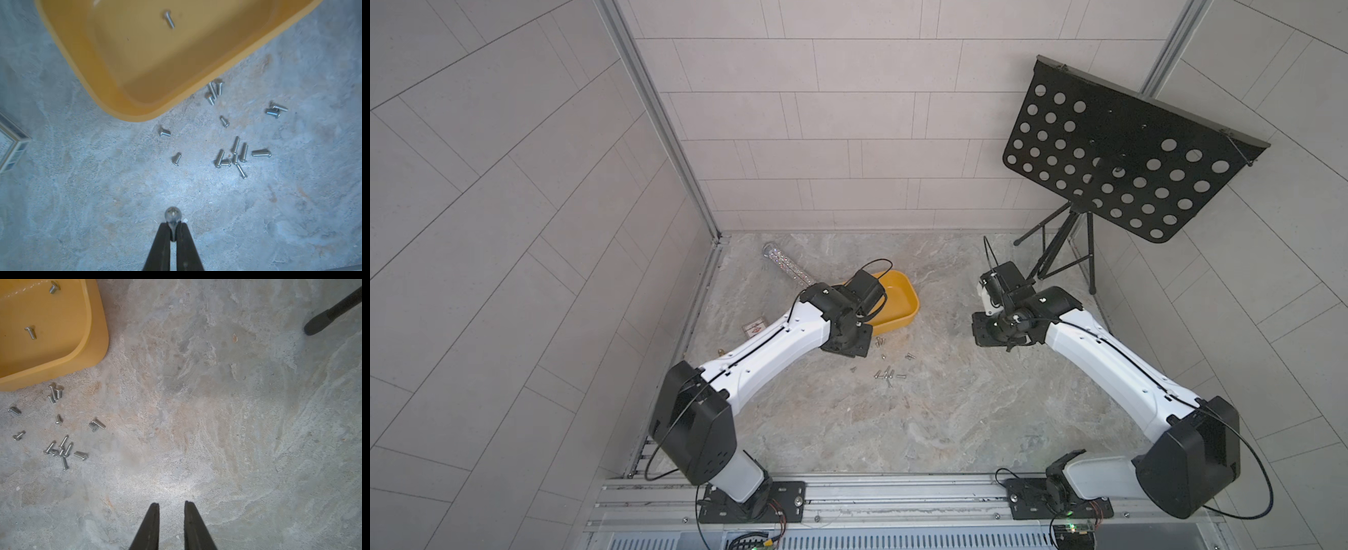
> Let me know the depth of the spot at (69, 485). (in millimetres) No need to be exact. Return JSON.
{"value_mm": 254}
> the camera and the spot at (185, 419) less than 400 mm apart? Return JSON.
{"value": true}
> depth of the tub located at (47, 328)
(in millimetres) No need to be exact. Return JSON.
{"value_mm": 241}
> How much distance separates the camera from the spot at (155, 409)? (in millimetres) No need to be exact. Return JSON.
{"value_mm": 240}
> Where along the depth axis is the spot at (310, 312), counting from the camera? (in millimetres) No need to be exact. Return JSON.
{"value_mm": 222}
